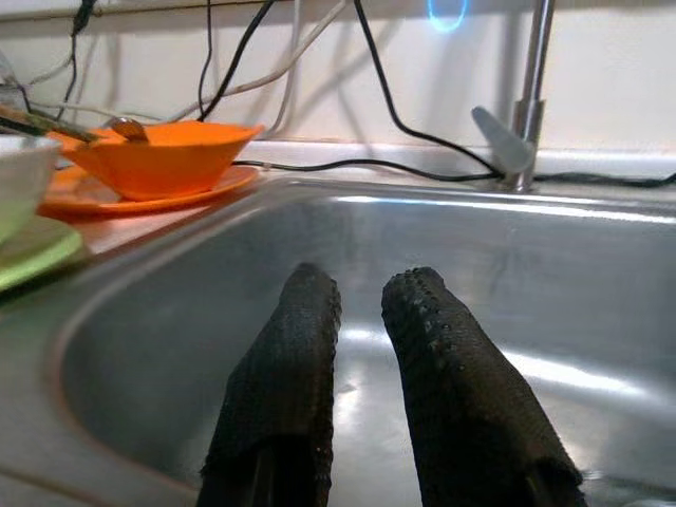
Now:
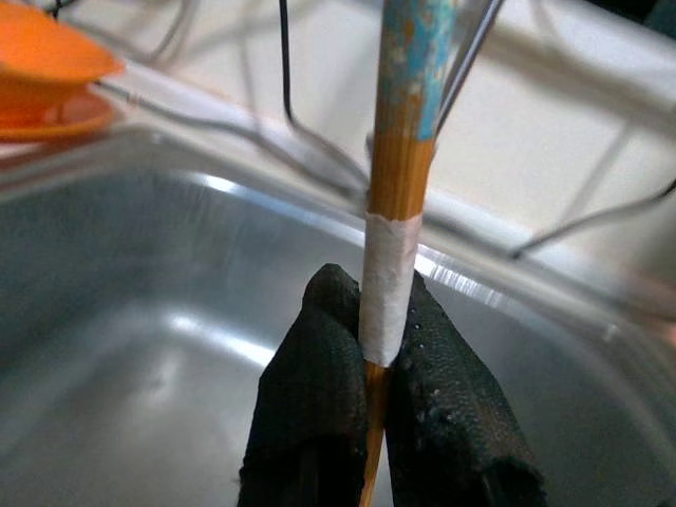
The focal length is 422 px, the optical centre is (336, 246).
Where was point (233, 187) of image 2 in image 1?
[367, 199]
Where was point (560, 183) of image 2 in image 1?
out of view
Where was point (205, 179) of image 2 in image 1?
[342, 198]
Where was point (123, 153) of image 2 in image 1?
[274, 196]
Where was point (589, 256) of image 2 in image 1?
out of view
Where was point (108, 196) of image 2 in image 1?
[273, 229]
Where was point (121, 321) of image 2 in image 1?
hidden
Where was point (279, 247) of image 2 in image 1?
[422, 240]
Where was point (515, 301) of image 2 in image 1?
out of view
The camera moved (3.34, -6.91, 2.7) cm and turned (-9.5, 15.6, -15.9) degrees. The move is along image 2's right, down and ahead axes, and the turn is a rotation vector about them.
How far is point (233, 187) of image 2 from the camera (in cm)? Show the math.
Match in image 1: (367, 199)
Lens distortion: small
Without the rotation = (367, 199) rotated by (9.5, -15.6, 15.9) degrees = (274, 120)
Parallax in y = 120 − 187 = -67 px
Pixels from centre = 120 − 246 = -126 px
Depth = (focal length × move down − pixels from centre × move ahead) ÷ parallax = (422 × (-6.91) − (-126) × 2.7) ÷ (-67) = (-2916.02 − (-340.2)) ÷ (-67) = -2575.82 ÷ (-67) = 38.4 cm
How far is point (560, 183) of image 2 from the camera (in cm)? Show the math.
Match in image 1: out of view, so can't triangulate
Depth ≈ 44.5 cm
